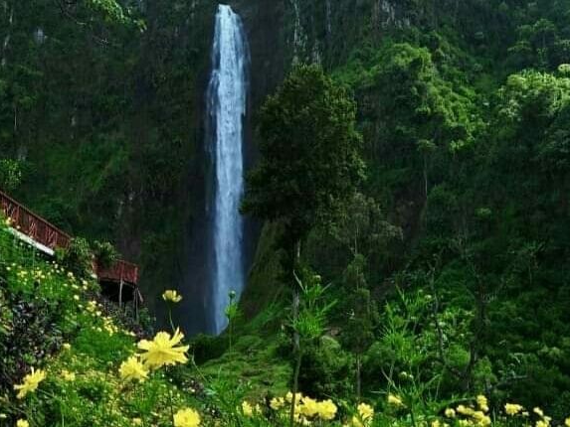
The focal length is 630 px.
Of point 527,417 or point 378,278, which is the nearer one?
point 527,417

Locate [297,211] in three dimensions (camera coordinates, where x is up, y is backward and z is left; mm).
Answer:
(69, -17639, -356)

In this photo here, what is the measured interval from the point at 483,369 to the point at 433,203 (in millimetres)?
11891

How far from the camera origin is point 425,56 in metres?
33.0

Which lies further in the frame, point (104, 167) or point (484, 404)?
point (104, 167)

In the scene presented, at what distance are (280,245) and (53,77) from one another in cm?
3965

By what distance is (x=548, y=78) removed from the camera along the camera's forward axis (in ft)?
92.8

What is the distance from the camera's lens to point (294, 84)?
1837 cm

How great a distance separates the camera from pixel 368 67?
117ft

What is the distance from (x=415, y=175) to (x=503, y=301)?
30.0 ft

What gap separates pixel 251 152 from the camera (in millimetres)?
40040

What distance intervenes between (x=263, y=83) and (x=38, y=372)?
1670 inches

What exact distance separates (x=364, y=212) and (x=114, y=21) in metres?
15.5

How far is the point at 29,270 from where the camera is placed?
23.1ft

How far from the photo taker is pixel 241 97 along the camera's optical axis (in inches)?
1649

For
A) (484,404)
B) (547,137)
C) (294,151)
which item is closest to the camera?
(484,404)

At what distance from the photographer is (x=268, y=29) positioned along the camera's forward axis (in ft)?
150

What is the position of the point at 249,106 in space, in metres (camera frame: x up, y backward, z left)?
(7.06, -41.81, 2.37)

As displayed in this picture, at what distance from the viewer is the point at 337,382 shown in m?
10.7

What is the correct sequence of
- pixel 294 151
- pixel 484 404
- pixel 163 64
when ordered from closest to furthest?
pixel 484 404 < pixel 294 151 < pixel 163 64

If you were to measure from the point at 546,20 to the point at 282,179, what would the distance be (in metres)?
25.1

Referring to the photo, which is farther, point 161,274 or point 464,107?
point 161,274

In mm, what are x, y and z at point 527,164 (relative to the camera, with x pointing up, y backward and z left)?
(1961, -25666, -9651)
